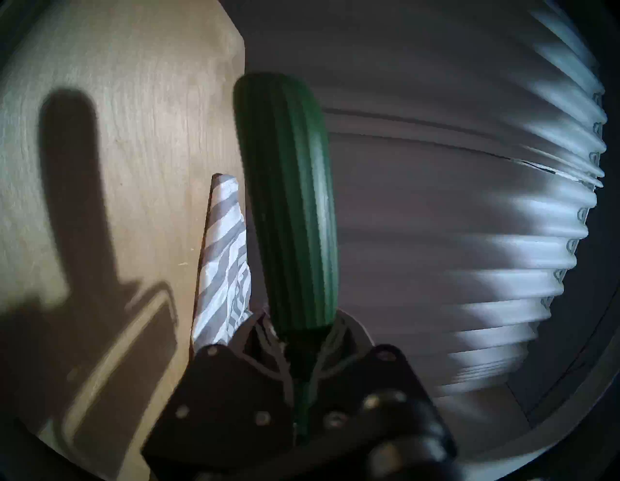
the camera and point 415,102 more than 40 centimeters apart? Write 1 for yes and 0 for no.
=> 1
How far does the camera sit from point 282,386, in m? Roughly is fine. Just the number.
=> 0.07
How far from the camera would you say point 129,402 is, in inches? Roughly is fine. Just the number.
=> 4
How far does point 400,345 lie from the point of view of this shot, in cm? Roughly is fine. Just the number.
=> 139
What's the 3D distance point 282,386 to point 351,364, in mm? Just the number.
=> 23
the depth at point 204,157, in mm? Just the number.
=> 206
